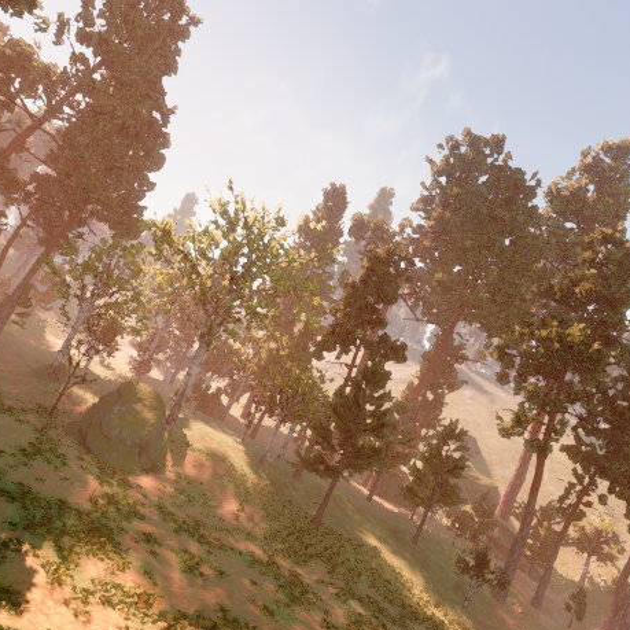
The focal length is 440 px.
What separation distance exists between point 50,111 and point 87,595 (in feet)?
128

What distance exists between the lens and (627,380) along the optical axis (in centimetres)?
4283

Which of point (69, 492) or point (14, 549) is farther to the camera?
point (69, 492)

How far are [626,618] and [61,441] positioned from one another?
50.1 metres

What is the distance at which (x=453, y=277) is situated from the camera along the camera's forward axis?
175 feet

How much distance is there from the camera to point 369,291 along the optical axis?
40.6m

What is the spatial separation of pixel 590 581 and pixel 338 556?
4537cm

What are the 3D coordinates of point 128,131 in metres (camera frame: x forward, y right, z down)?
(42.86, -18.43, -18.17)

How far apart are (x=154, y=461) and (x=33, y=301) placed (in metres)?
54.0

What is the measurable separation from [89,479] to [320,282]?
162ft

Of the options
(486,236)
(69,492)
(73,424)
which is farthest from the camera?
(486,236)

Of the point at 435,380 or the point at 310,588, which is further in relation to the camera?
the point at 435,380

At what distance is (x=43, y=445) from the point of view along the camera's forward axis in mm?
26027

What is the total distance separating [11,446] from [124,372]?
36586mm

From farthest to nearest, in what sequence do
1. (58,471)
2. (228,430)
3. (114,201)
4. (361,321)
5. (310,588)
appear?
1. (228,430)
2. (114,201)
3. (361,321)
4. (310,588)
5. (58,471)

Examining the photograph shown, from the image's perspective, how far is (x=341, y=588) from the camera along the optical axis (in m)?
27.8

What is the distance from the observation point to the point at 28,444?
82.2 feet

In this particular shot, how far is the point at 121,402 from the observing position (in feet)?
109

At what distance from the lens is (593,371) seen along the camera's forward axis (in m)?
38.2

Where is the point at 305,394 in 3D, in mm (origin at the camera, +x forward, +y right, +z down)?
(41662, -911, 7512)

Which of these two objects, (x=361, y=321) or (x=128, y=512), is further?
(x=361, y=321)

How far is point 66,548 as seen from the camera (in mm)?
17558

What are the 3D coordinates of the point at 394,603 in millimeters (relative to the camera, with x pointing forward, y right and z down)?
(29968, 5355, 19386)
